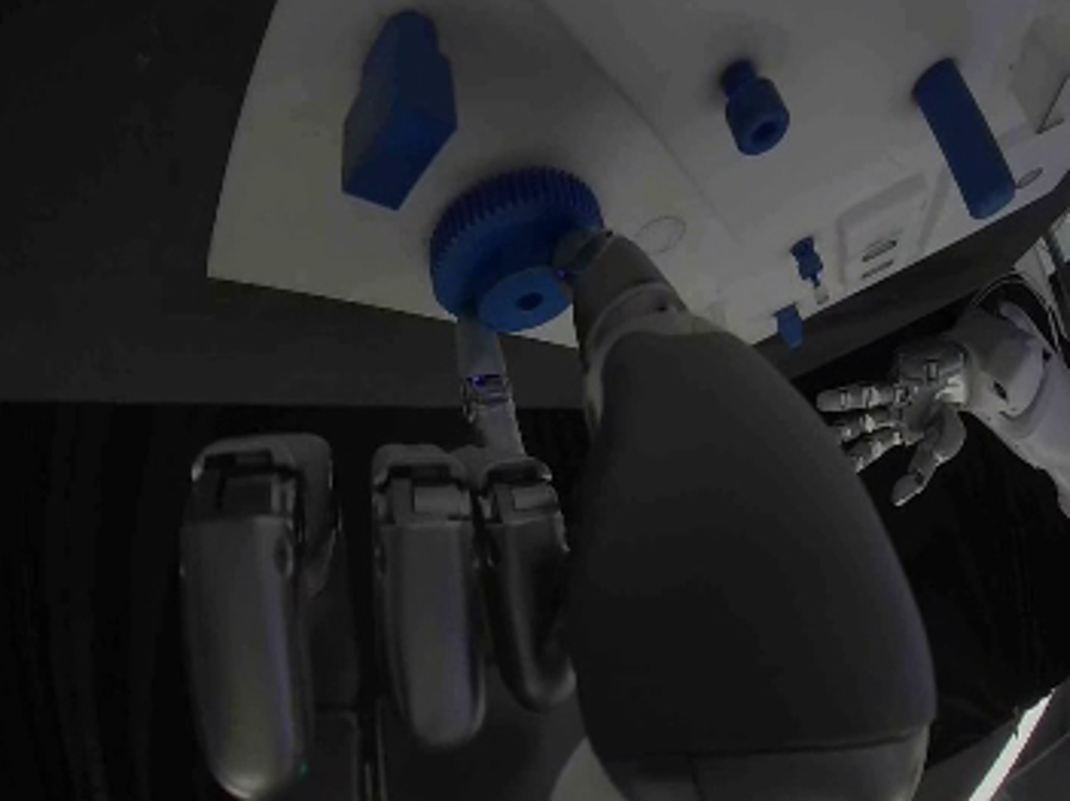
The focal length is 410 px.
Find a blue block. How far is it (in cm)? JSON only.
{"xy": [403, 114], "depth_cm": 5.7}
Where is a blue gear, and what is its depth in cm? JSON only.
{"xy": [489, 254], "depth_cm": 12.3}
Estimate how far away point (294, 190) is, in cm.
8.8
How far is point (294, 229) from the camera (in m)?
0.10
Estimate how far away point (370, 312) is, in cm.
16.0
